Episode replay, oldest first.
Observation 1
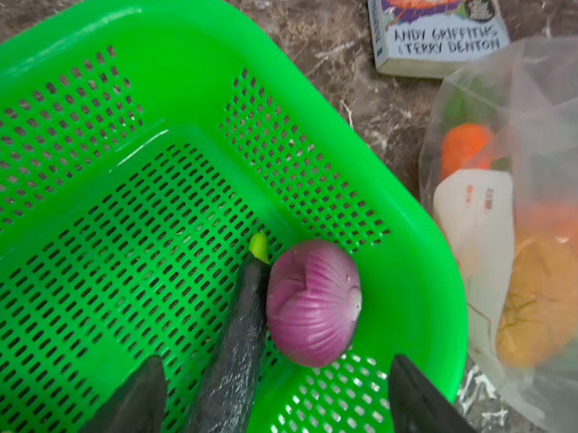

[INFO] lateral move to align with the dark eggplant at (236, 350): Left by 2.2 cm
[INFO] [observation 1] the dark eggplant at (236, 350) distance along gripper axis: 7.1 cm
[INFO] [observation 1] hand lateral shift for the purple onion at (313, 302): Right by 2.4 cm
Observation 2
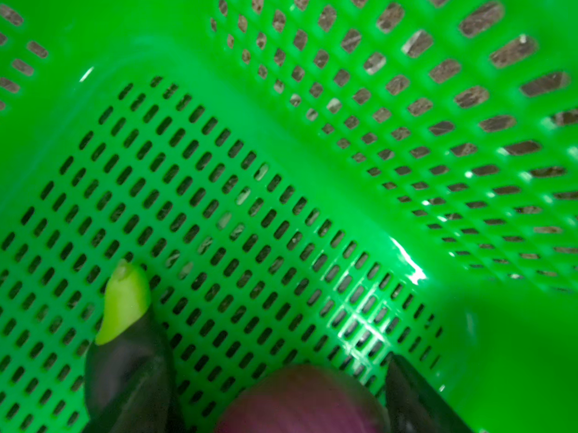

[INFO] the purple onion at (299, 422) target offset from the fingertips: Right by 0.8 cm, down by 0.6 cm and back by 1.0 cm
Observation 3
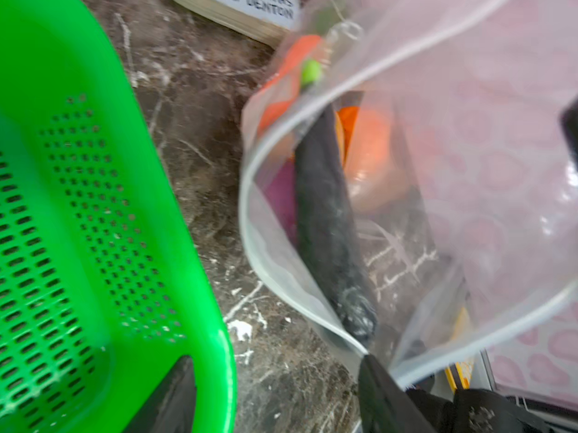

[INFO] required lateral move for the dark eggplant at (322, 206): Right
